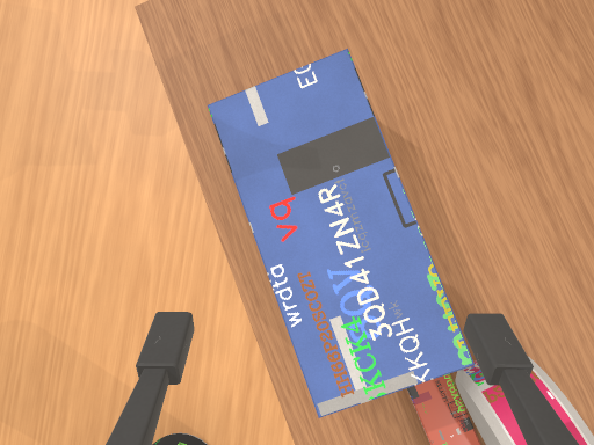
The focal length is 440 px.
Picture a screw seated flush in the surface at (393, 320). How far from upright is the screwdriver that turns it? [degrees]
0 deg
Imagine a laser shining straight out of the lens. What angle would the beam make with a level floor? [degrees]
82 deg
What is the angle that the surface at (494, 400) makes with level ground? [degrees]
54 deg
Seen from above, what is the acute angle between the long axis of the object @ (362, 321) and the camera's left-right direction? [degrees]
70 deg
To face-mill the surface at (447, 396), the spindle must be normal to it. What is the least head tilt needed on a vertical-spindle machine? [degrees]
0 deg
